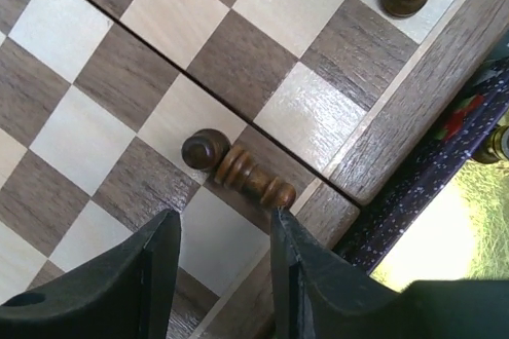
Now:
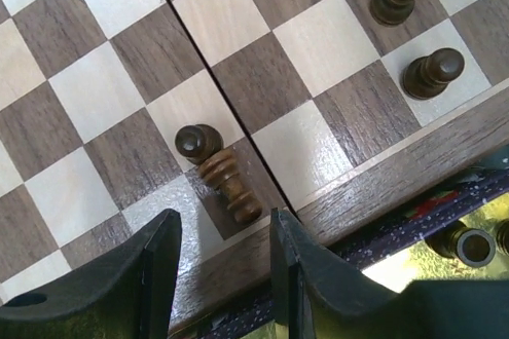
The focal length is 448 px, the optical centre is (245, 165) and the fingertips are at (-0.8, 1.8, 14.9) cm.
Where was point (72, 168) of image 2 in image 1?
[89, 225]
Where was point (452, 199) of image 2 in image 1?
[481, 104]
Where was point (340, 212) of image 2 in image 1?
[372, 161]
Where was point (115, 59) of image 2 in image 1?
[87, 99]
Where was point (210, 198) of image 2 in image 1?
[238, 199]
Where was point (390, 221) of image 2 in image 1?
[423, 149]
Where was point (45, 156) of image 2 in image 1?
[58, 224]
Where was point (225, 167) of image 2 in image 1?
[242, 164]
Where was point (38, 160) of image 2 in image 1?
[53, 231]
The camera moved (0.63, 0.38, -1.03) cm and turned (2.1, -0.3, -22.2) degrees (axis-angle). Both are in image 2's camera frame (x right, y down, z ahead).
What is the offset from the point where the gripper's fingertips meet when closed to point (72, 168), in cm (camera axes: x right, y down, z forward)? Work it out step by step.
In image 1: (89, 225)
Lens distortion: small
Corrected for the turn = (89, 225) rotated by (-2.1, 0.3, 22.2) degrees = (77, 178)
Shift in y = 178 - 168 = 10 px
Pixels from centre = 178 - 165 = 13 px
Depth = (focal length × move down - pixels from centre × move ahead) / shift = (448 × 0.38 - 13 × (-1.03)) / 10 = (170.24 - (-13.39)) / 10 = 183.63 / 10 = 18.4 cm
Right of the camera = (x - centre x) × depth / focal length = (72 - 245) × 18.4 / 448 = -7.1 cm
Down from the camera = (y - centre y) × depth / focal length = (168 - 165) × 18.4 / 448 = 0.1 cm
Offset = (right, down, depth) - fingertips = (-7.1, 0.1, 18.4) - (-0.8, 1.8, 14.9) = (-6.3, -1.7, 3.5) cm
Between the fingers? no
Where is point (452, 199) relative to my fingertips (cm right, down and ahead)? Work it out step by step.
In image 1: (481, 104)
Lens distortion: small
Corrected for the turn = (481, 104) rotated by (-2.1, 0.3, 22.2) degrees = (486, 214)
Shift in x = 486 - 452 = 34 px
Pixels from centre = 486 - 245 = 241 px
Depth = (focal length × move right - pixels from centre × move ahead) / shift = (448 × 0.63 - 241 × (-1.03)) / 34 = (282.24 - (-248.23)) / 34 = 530.47 / 34 = 15.6 cm
Right of the camera = (x - centre x) × depth / focal length = (452 - 245) × 15.6 / 448 = 7.2 cm
Down from the camera = (y - centre y) × depth / focal length = (199 - 165) × 15.6 / 448 = 1.2 cm
Offset = (right, down, depth) - fingertips = (7.2, 1.2, 15.6) - (-0.8, 1.8, 14.9) = (8.0, -0.6, 0.7) cm
Between the fingers? no
